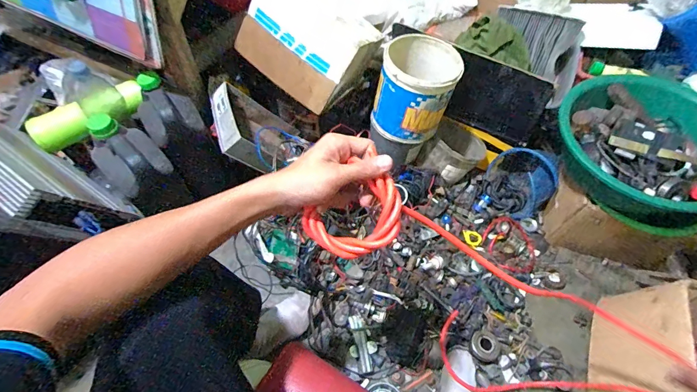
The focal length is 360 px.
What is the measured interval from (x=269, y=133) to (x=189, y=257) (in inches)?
25.58

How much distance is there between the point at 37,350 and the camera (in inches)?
10.67

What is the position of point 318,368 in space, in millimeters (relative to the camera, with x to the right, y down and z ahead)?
(-49, 279, 579)

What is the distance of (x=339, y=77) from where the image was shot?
2.655 feet

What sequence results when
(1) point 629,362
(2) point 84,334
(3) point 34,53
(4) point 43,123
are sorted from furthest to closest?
(3) point 34,53 > (4) point 43,123 > (1) point 629,362 > (2) point 84,334

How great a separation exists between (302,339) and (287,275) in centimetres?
14.9

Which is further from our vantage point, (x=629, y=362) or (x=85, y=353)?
(x=629, y=362)

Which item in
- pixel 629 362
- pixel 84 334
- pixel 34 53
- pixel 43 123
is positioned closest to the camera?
pixel 84 334

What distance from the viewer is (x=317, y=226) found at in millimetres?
389

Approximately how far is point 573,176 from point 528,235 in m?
0.188

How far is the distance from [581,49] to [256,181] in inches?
36.35

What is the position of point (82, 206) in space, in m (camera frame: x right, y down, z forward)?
(-0.504, 0.020, 0.676)

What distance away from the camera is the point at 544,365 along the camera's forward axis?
773 mm

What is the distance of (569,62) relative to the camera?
2.959 ft

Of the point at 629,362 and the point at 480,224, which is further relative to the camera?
the point at 480,224

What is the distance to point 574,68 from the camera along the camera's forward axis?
89.2 centimetres

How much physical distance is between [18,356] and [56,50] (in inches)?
44.60

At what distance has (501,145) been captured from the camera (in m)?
0.979

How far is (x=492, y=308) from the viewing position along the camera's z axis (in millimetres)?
842

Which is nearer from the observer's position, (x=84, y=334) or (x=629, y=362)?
(x=84, y=334)

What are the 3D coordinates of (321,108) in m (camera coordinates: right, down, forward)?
(-0.065, -0.214, 0.871)

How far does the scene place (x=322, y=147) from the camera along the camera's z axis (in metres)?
0.373

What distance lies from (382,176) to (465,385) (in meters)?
0.584
